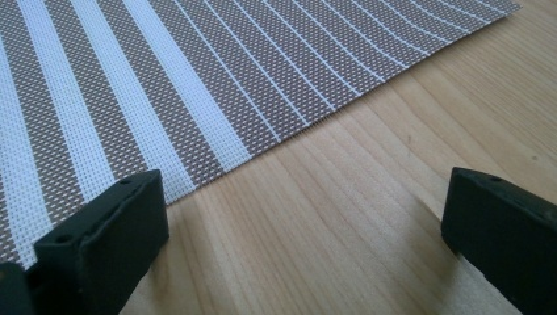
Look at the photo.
Query: I need to know: is point (262, 208) over 3 inches from the camera? Reply YES or NO.
Result: YES
Query: Depth to the mat at (197, 72), please.
Result: It's roughly 4.9 inches from the lens.
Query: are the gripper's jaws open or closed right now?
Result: the gripper is open, with a wide gap between its jaws.
Query: How much is the distance from the mat at (197, 72) to point (502, 148)?
Result: Straight line: 5.0 inches.
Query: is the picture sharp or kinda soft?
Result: a bit soft and grainy
Query: How far is point (326, 272) located from point (338, 227)?
Result: Looks like 0.6 inches.
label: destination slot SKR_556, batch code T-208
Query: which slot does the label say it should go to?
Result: it should go to slot SKR_556.
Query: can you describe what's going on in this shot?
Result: a dark two-fingered gripper is over a light wood surface with visible grain. a woven mat with brown and pale stripes covers the upper left part, and nothing is being held.
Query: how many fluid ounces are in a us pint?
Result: 16 fluid ounces
